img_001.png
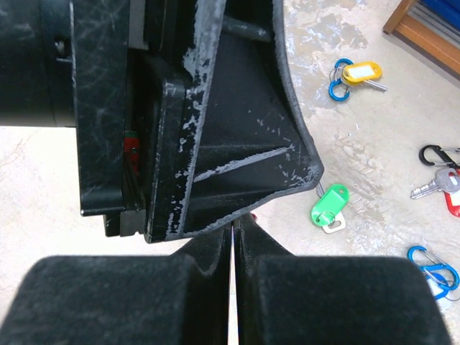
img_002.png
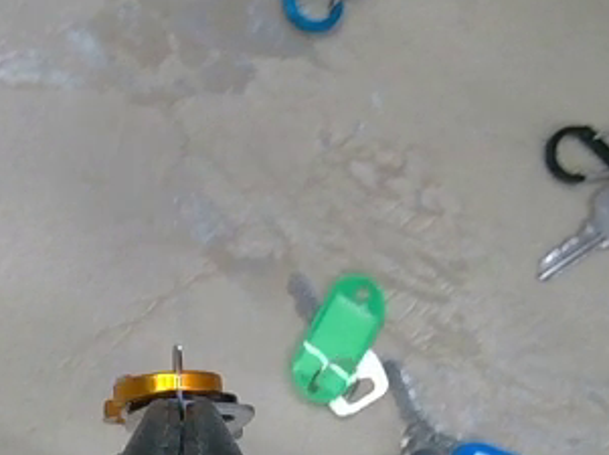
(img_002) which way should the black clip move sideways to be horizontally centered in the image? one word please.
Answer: left
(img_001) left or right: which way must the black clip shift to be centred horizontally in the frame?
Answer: left
